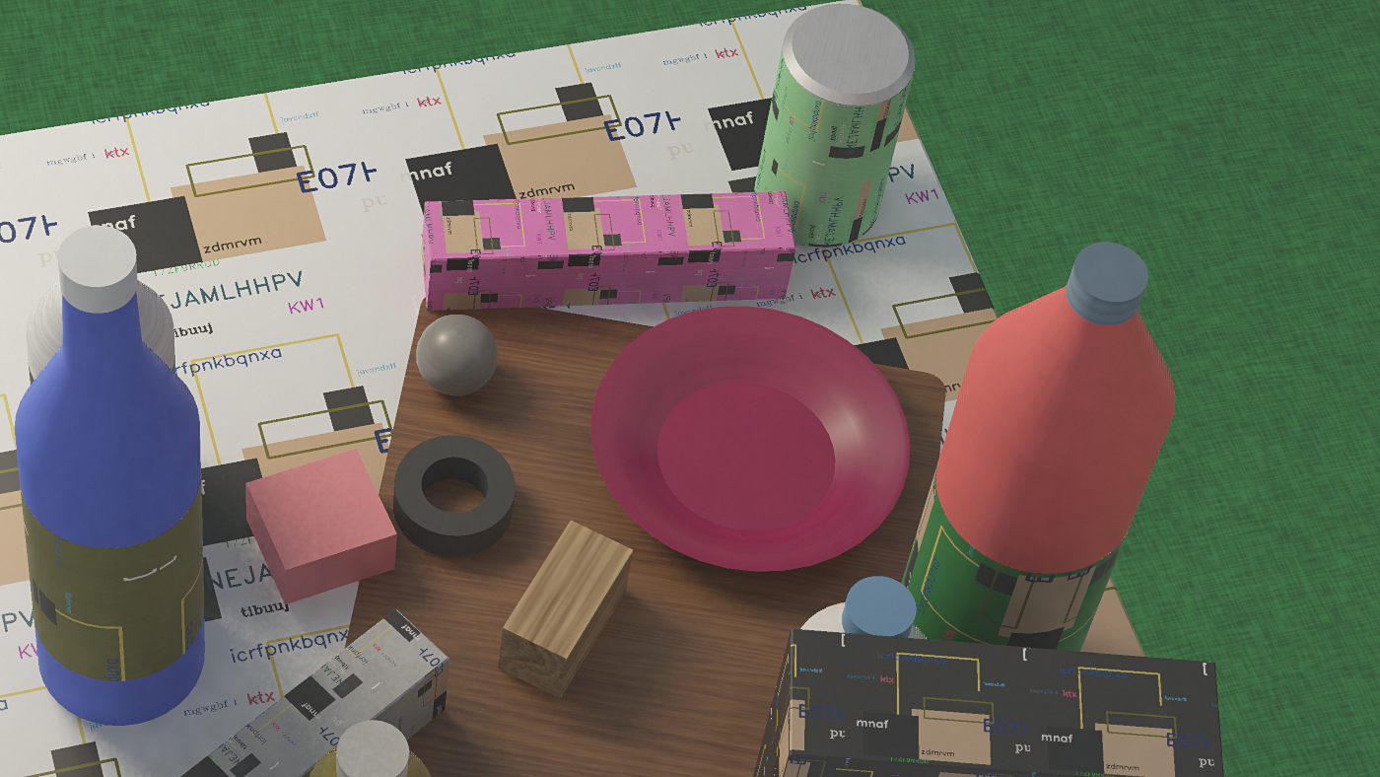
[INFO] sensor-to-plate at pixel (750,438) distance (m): 1.62
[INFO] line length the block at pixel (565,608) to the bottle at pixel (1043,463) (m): 0.27
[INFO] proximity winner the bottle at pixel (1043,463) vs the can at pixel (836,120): bottle
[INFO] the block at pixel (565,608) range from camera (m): 1.52
